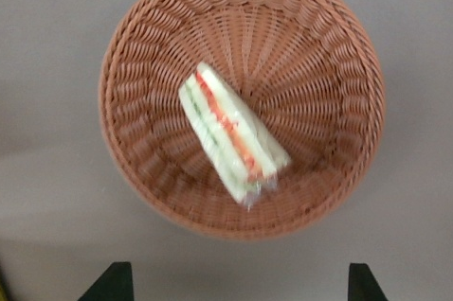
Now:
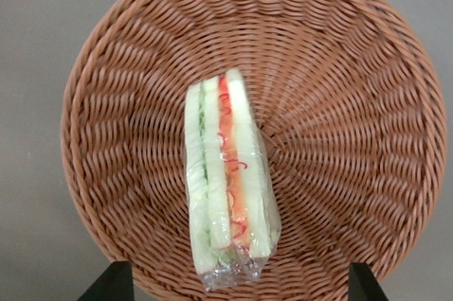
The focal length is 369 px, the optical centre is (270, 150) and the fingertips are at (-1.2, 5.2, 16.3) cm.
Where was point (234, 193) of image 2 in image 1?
[237, 144]
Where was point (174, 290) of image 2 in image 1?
[220, 226]
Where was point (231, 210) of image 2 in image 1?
[241, 155]
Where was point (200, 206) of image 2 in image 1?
[220, 162]
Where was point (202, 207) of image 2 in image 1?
[222, 162]
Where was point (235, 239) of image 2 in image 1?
[251, 171]
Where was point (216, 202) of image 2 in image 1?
[228, 154]
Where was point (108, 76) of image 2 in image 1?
[125, 88]
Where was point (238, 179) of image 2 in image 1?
[235, 134]
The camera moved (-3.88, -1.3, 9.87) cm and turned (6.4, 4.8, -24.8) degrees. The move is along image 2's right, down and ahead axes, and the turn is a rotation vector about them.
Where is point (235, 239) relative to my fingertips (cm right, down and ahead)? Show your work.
In image 1: (251, 171)
Lens distortion: small
Corrected for the turn = (251, 171) rotated by (-6.4, -4.8, 24.8) degrees = (204, 195)
Shift in y = 195 - 239 = -44 px
Pixels from centre = 195 - 150 = 45 px
Depth = (focal length * move down - pixels from centre * move ahead) / shift = (369 * (-1.3) - 45 * 9.87) / (-44) = (-479.7 - 444.15) / (-44) = -923.85 / (-44) = 21.0 cm
Right of the camera = (x - centre x) * depth / focal length = (235 - 270) * 21.0 / 369 = -2.0 cm
Down from the camera = (y - centre y) * depth / focal length = (239 - 150) * 21.0 / 369 = 5.1 cm
From the fingertips = (right, down, depth) - fingertips = (-2.0, 5.1, 21.0) - (-1.2, 5.2, 16.3) = (-0.8, -0.1, 4.7) cm
Between the fingers? no
